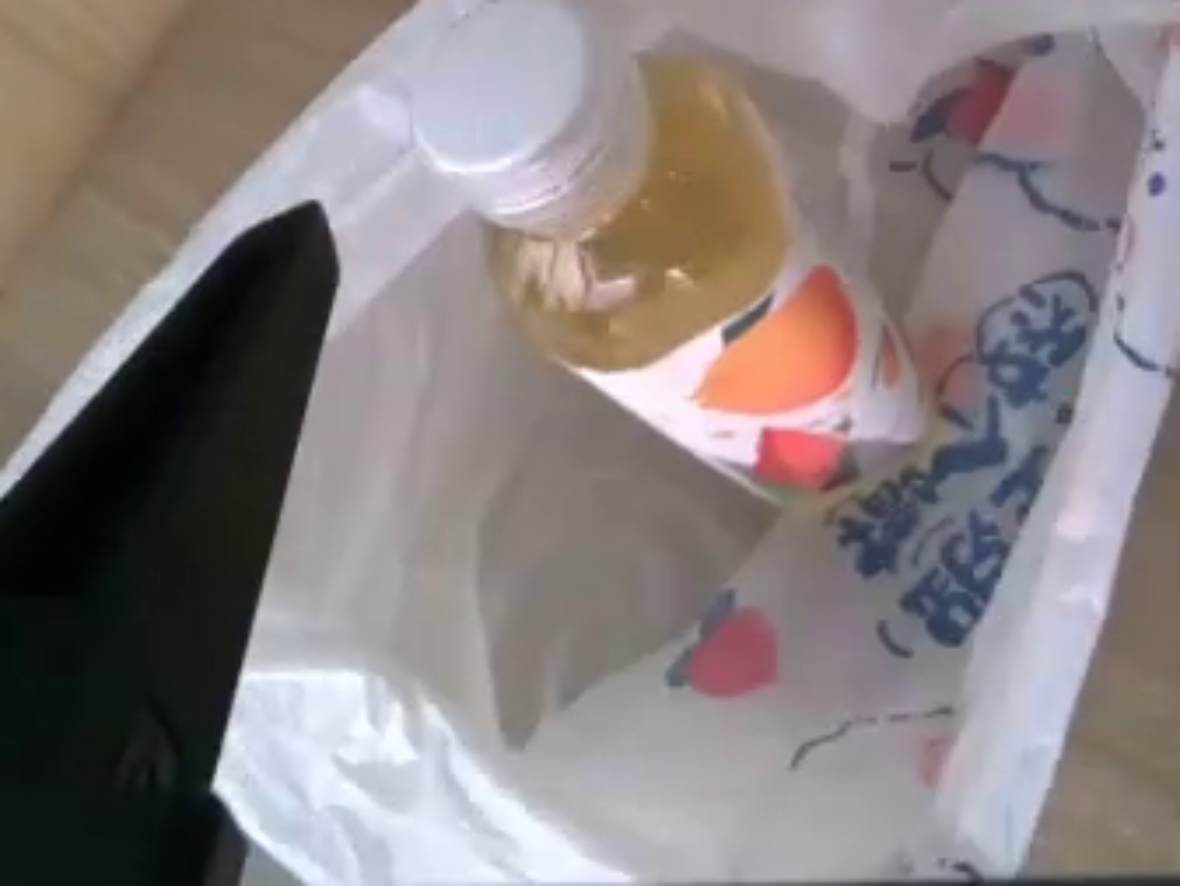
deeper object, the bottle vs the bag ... the bag
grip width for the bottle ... 6.0 centimetres
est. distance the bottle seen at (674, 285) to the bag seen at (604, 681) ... 15.0 centimetres
